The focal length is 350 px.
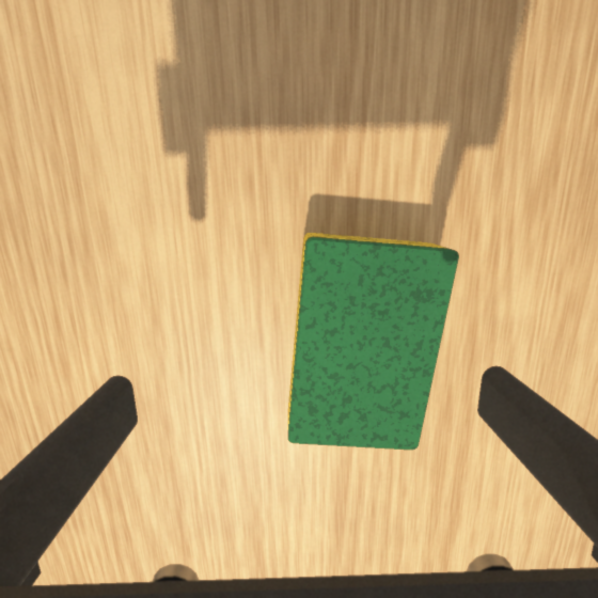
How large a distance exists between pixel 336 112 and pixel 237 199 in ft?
0.202

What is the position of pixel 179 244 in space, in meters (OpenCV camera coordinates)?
(-0.060, -0.028, 0.175)

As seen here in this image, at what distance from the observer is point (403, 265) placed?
15.3cm

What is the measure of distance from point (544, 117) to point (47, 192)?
240 mm

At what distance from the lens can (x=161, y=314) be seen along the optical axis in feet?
0.608

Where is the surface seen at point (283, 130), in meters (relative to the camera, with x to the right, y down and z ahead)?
(-0.007, -0.079, 0.162)

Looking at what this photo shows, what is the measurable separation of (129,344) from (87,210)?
7.2 cm

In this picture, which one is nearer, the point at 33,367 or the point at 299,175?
the point at 299,175

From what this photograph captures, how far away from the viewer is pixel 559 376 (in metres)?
0.202

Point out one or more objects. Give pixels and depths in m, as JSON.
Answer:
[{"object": "sponge", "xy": [366, 340], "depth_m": 0.162}]

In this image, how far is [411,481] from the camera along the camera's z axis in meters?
0.220

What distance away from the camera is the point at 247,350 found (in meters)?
0.192

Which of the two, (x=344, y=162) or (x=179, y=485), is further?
(x=179, y=485)

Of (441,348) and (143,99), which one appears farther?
(441,348)

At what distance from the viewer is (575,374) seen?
202 millimetres

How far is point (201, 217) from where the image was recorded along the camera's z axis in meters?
0.172

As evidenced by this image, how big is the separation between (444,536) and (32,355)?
28.1 centimetres

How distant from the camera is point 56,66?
0.153 meters
